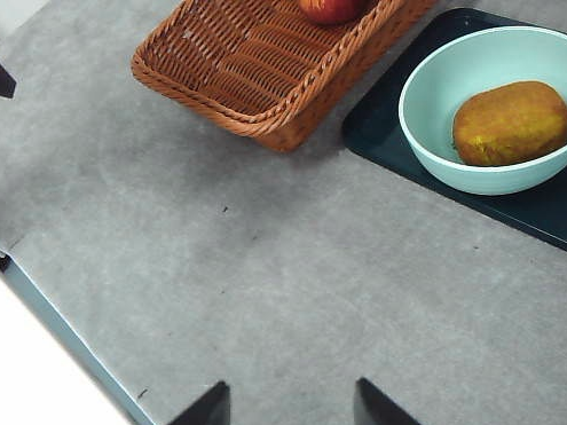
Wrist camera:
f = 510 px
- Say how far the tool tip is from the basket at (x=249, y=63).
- The gap between the jaw tips and the basket at (x=249, y=63) is about 17.0 inches.
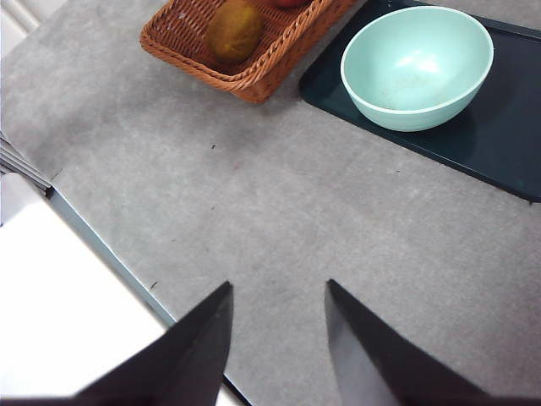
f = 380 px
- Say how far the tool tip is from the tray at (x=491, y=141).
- The gap between the jaw tips and the tray at (x=491, y=141) is about 11.1 inches.
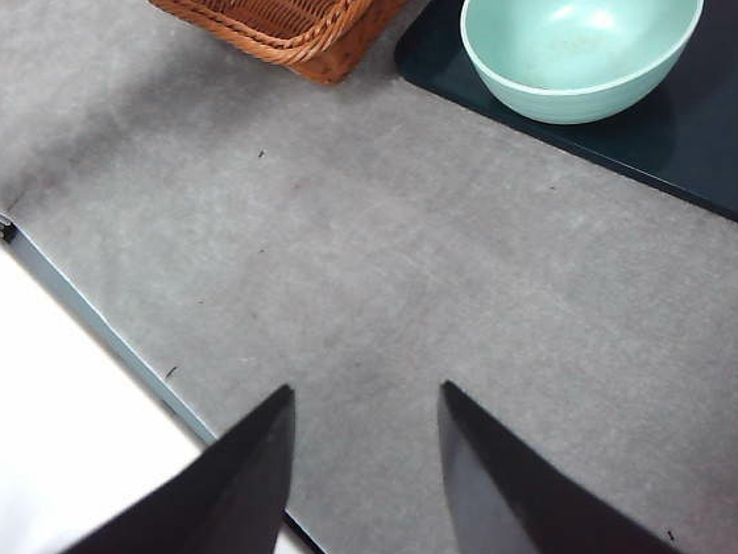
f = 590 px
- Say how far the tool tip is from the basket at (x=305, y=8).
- The gap between the jaw tips and the basket at (x=305, y=8) is about 15.7 inches.
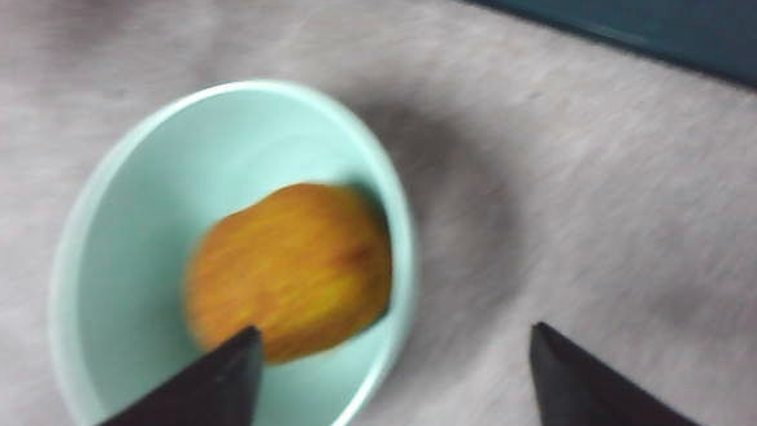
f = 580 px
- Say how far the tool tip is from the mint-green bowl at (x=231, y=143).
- The gap between the jaw tips and the mint-green bowl at (x=231, y=143) is about 4.7 inches.
